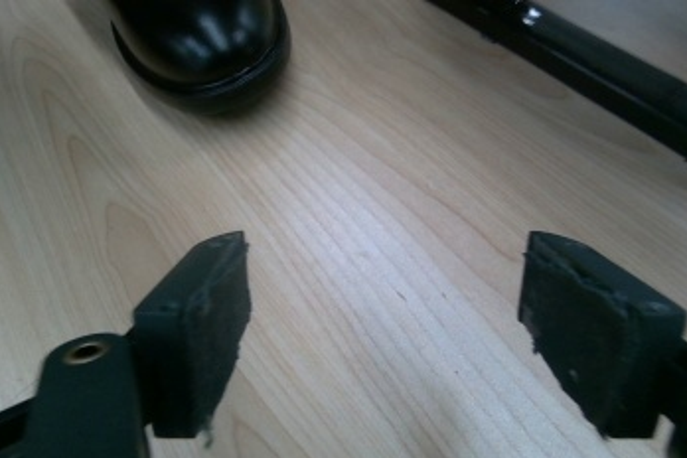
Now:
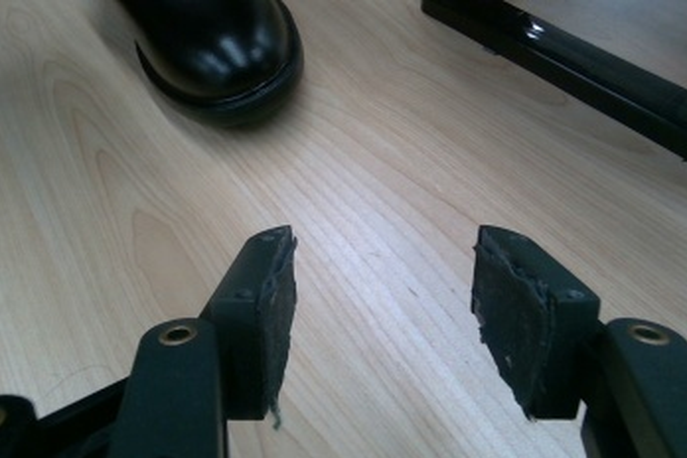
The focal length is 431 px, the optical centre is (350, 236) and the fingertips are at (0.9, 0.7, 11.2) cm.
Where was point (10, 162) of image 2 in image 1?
out of view
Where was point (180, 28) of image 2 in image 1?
[158, 7]
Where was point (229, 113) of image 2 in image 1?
[211, 100]
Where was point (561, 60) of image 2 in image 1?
[561, 50]
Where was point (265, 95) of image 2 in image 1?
[248, 82]
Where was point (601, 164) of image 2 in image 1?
[600, 163]
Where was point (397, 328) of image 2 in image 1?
[384, 334]
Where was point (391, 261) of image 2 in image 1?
[380, 262]
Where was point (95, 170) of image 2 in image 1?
[67, 158]
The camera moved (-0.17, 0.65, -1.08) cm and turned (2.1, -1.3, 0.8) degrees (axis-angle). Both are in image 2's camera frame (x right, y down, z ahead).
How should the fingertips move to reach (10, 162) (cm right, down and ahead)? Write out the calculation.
Match in image 1: out of view, so can't triangulate
Estimated depth: about 25.9 cm
Right of the camera: about -20.7 cm
Down from the camera: about -4.5 cm
Offset = (right, down, depth) - fingertips = (-20.7, -4.5, 25.9) - (0.9, 0.7, 11.2) = (-21.6, -5.2, 14.7) cm
Between the fingers? no
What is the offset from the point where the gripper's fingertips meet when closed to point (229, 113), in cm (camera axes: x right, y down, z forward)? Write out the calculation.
Match in image 1: (211, 100)
Lens distortion: small
Without the rotation = (211, 100) rotated by (-2.1, 1.3, -0.8) degrees = (221, 120)
Parallax in x = 221 - 229 = -8 px, too small to triangulate
Estimated depth: about 22.3 cm
Right of the camera = (x - centre x) * depth / focal length = (229 - 350) * 22.3 / 431 = -6.3 cm
Down from the camera = (y - centre y) * depth / focal length = (113 - 236) * 22.3 / 431 = -6.4 cm
Offset = (right, down, depth) - fingertips = (-6.3, -6.4, 22.3) - (0.9, 0.7, 11.2) = (-7.2, -7.1, 11.1) cm
Between the fingers? no
